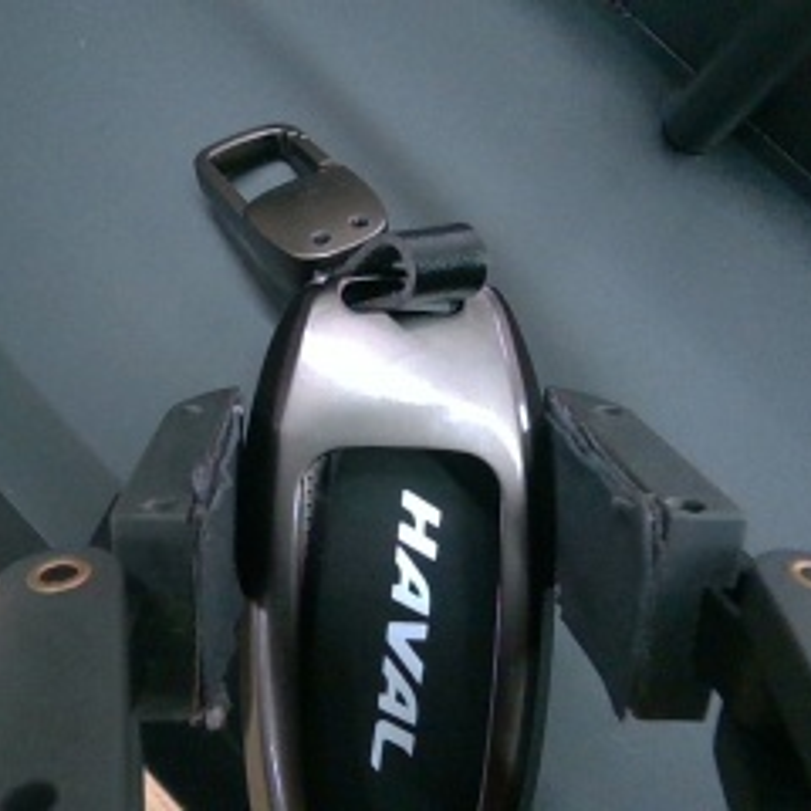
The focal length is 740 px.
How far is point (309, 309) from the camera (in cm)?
9.3
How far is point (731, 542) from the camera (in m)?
0.067
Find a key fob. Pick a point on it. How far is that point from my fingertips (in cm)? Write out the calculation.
Where the fingertips would meet: pixel (388, 447), depth ≈ 11.2 cm
Key fob: pixel (393, 545), depth ≈ 8.3 cm
Ahead = object depth - fingertip depth = 8.3 - 11.2 = -2.9 cm
Right of the fingertips ≈ -0.2 cm
Down from the fingertips ≈ 0.9 cm
Distance = sqrt(ahead^2 + right^2 + down^2) = sqrt((-2.9)^2 + (-0.2)^2 + 0.9^2) = 3.0 cm
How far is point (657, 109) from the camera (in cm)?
14.2
